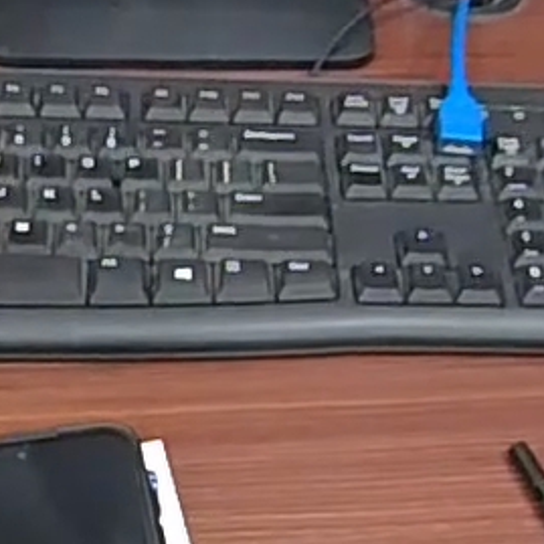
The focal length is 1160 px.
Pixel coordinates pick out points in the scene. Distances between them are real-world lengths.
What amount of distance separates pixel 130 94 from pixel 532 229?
18.1cm

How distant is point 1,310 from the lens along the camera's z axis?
0.426 meters

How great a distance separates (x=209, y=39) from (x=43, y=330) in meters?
0.200

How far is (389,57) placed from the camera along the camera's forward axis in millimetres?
584

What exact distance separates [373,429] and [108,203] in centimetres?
14.0

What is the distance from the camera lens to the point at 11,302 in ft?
1.405

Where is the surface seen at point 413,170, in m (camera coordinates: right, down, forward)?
(0.059, -0.041, 0.493)

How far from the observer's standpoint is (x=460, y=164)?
497 millimetres

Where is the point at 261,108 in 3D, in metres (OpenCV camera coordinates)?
(-0.005, -0.070, 0.514)

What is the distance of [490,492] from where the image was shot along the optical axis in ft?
1.329

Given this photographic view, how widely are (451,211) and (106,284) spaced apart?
14.4 centimetres

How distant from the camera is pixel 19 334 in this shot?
424mm

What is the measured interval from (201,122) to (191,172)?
0.105 feet

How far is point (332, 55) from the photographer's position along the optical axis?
1.869 feet

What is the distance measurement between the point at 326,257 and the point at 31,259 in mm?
113

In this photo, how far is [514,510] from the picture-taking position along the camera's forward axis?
0.401m

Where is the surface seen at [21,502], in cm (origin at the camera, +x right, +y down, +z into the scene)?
(-8.2, 7.5, 37.0)

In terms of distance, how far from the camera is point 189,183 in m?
0.479
